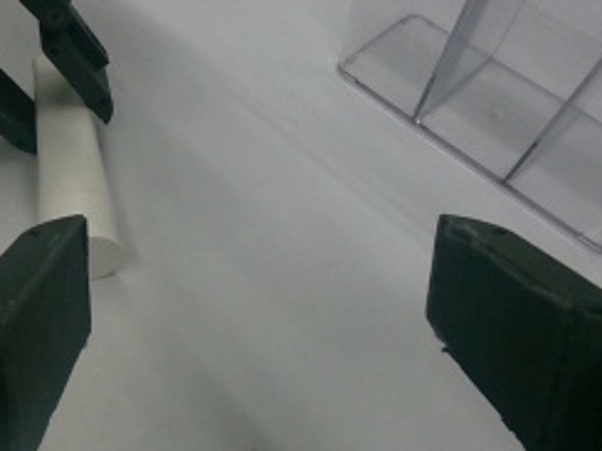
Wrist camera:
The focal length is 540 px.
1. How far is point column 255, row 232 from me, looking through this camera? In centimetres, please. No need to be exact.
Roughly 19 cm from the viewpoint.
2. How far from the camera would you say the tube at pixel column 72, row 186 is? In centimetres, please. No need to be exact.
I'd say 16 cm.
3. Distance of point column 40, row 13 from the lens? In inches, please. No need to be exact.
Depth: 6 in.
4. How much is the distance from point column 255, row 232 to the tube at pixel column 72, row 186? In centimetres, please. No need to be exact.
Roughly 6 cm in a straight line.
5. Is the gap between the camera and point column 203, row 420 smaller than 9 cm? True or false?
false
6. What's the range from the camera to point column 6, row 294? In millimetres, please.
Looks like 65 mm.
